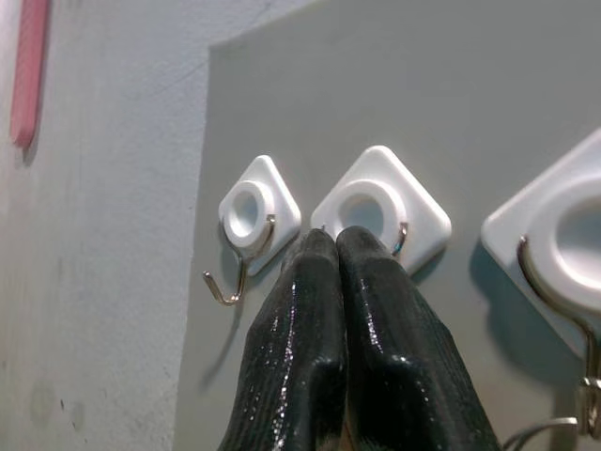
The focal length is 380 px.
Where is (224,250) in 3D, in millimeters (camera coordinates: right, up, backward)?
(-39, -14, -192)

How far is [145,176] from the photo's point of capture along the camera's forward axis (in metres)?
0.267

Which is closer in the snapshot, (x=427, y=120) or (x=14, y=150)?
(x=427, y=120)

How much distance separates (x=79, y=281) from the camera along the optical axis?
34.2 cm

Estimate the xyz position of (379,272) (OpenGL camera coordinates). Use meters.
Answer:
(0.015, -0.009, -0.072)

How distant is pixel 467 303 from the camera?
4.25 inches

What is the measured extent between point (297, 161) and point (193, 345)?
11.7cm

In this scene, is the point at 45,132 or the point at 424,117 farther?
the point at 45,132

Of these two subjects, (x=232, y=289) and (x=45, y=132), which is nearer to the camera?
(x=232, y=289)

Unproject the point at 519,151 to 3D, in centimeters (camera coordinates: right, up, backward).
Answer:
(5.9, 1.9, -10.3)

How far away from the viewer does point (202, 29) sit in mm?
232

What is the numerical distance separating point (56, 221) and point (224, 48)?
310mm

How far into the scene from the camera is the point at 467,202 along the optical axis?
109 mm

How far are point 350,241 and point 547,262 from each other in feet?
0.158

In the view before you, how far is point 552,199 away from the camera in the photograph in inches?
3.58

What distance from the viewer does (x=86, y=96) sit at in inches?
14.64

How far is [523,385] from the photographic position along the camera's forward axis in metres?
0.096

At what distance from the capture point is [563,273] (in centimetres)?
9.0

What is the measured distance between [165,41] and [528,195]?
0.257 meters

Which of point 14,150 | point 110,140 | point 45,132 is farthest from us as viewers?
point 14,150

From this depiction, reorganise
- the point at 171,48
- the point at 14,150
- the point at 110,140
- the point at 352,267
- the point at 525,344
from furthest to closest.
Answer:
the point at 14,150 → the point at 110,140 → the point at 171,48 → the point at 525,344 → the point at 352,267

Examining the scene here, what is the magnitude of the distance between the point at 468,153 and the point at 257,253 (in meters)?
0.098
